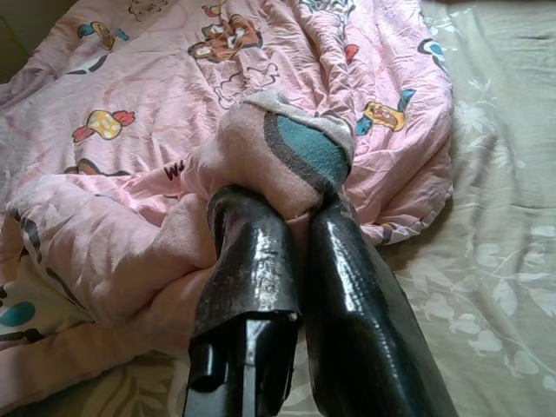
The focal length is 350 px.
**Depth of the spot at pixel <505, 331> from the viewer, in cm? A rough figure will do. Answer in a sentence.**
The picture puts the spot at pixel <505, 331> at a depth of 33 cm.

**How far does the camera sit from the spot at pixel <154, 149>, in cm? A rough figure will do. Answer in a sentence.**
The spot at pixel <154, 149> is at a depth of 55 cm.

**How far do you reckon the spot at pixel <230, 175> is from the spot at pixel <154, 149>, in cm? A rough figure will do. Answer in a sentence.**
The spot at pixel <230, 175> and the spot at pixel <154, 149> are 50 cm apart.

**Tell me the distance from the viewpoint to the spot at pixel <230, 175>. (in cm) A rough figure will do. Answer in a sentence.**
From the lens, the spot at pixel <230, 175> is about 9 cm away.

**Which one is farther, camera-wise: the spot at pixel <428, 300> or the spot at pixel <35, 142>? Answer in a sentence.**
For the spot at pixel <428, 300> versus the spot at pixel <35, 142>, the deeper object is the spot at pixel <35, 142>.

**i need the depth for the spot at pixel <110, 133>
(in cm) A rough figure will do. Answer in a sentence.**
The camera is separated from the spot at pixel <110, 133> by 59 cm.

